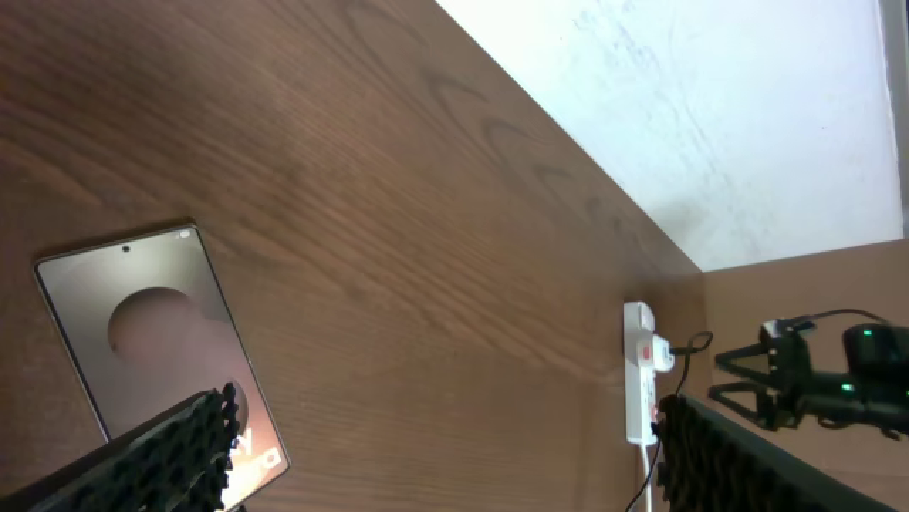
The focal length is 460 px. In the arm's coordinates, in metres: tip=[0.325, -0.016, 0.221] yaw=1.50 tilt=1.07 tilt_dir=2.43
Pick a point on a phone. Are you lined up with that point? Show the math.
Phone: at (134, 297)
Spot straight below the gripper: (137, 412)
Gap right in the picture ≈ -0.014 m
Gap up in the picture ≈ 0.058 m
Picture right, in the arm's axes = (cos(yaw), sin(yaw)) = (cos(1.50), sin(1.50)) = (0.071, 0.997)
Picture up, in the arm's axes = (-sin(yaw), cos(yaw)) = (-0.997, 0.071)
Move = gap right × picture right + gap up × picture up = -0.014 × (0.071, 0.997) + 0.058 × (-0.997, 0.071) = (-0.059, -0.010) m
Goal = tip + move = (0.325, -0.016) + (-0.059, -0.010) = (0.266, -0.026) m
Length of the move = √((-0.059)² + (-0.010)²) = 0.060 m
Lined up (within 0.02 m)? 0.060 ≥ 0.02, so no
